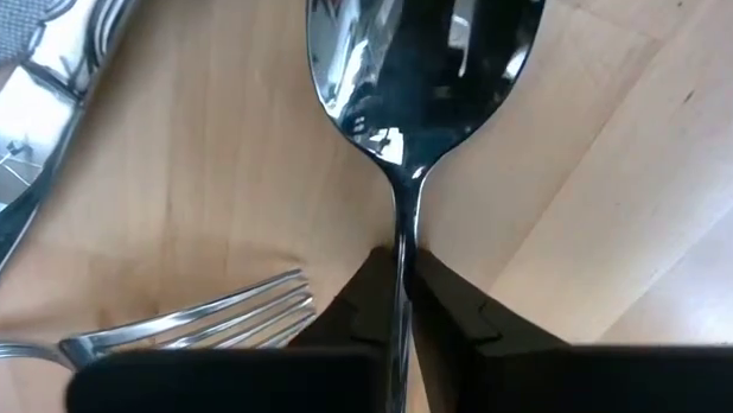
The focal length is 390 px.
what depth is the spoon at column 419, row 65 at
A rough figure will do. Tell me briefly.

7 cm, roughly.

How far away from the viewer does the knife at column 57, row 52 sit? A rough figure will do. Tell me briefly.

Approximately 8 cm.

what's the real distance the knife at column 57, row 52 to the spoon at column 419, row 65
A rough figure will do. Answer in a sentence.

It's about 7 cm.

